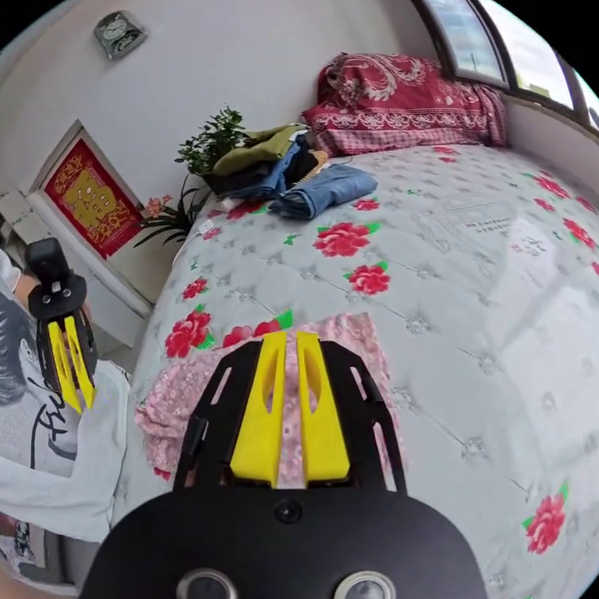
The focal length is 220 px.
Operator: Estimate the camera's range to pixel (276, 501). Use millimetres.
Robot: Close to 38 millimetres.
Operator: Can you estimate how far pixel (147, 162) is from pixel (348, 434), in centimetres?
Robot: About 204.8 centimetres apart.
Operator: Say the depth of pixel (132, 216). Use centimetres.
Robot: It's about 169.1 centimetres away.
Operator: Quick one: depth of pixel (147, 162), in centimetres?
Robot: Pixel (147, 162) sits about 131.9 centimetres away.
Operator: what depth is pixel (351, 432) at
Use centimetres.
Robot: Maybe 6.3 centimetres.
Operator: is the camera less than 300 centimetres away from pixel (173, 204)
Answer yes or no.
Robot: Yes
